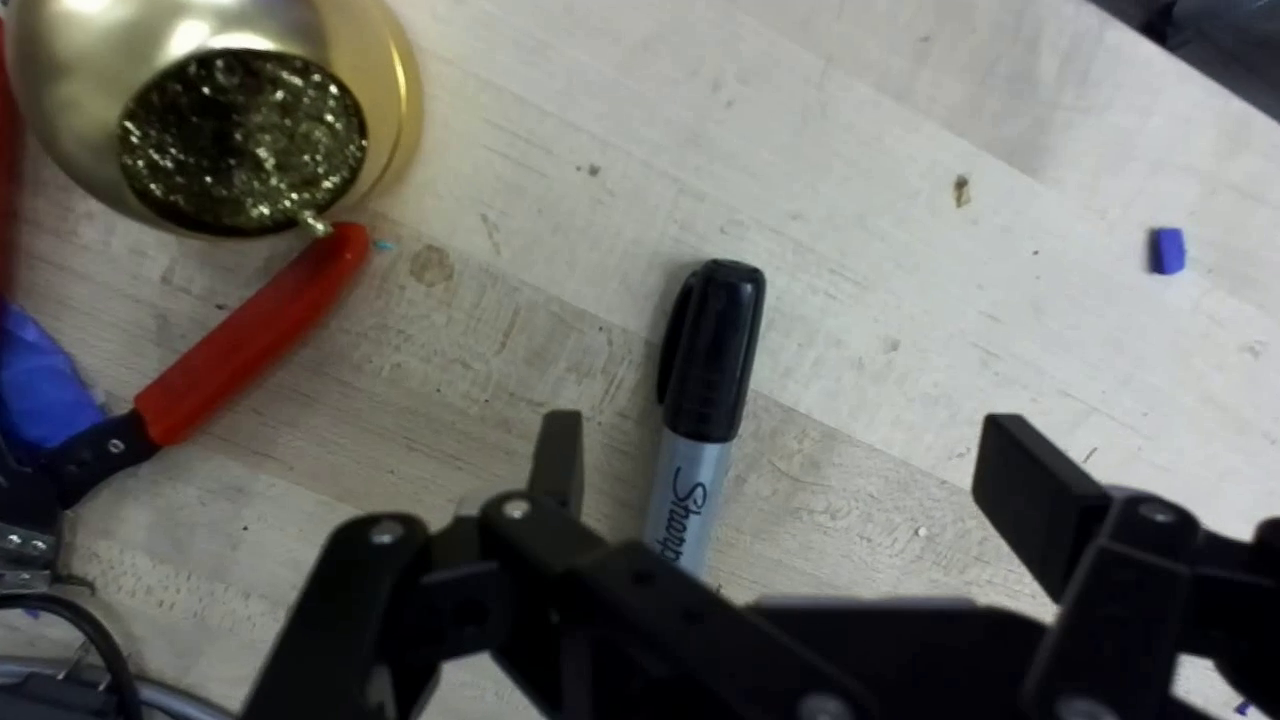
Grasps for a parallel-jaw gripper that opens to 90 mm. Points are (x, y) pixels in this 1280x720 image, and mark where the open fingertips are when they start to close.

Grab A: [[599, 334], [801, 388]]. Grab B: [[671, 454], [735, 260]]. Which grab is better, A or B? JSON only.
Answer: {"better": "A", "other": "finger_hits_object"}

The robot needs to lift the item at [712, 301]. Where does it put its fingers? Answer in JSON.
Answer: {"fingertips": [[616, 395], [768, 415]]}

